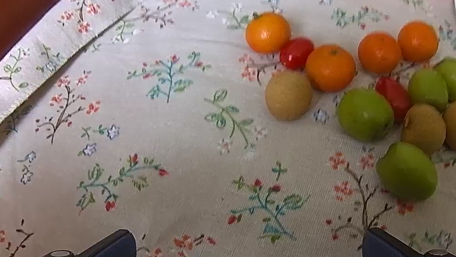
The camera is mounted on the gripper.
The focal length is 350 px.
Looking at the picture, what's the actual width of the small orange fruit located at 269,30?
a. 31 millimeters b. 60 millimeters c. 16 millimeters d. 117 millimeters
a.
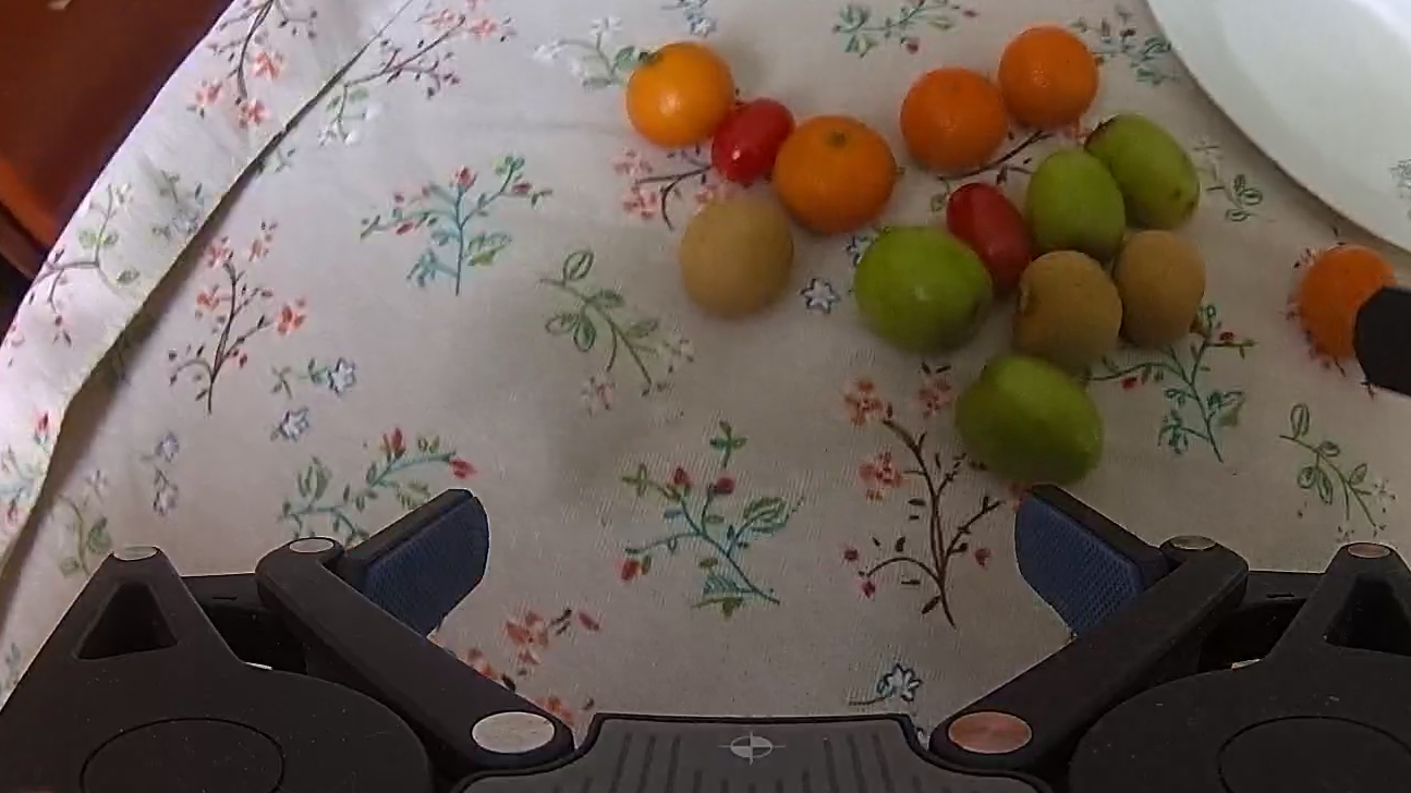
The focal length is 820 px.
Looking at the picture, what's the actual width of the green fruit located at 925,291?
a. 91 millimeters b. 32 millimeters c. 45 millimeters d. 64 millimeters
b.
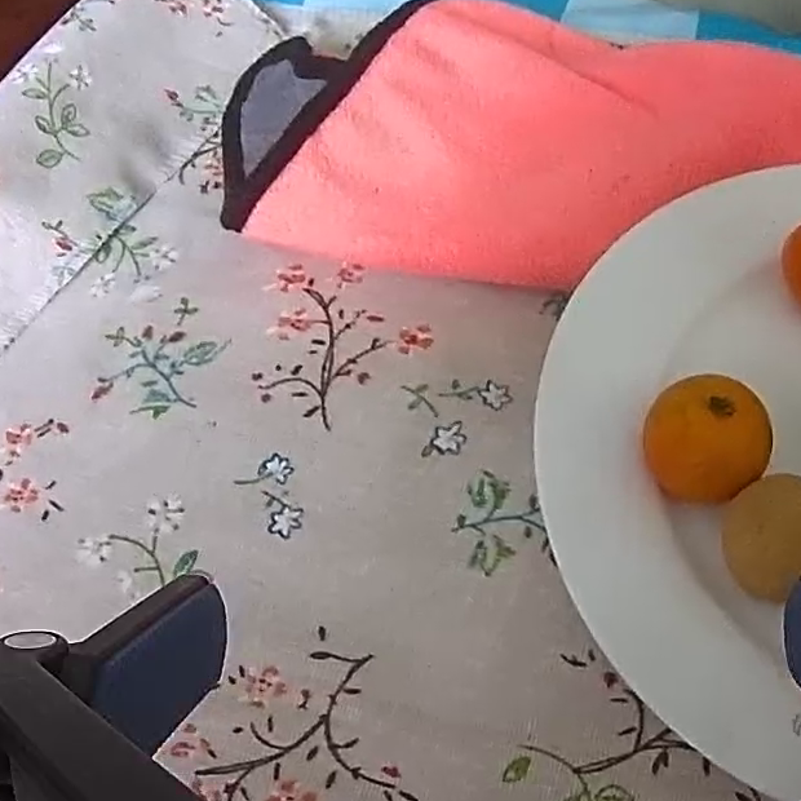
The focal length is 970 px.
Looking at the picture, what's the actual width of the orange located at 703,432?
31 millimeters
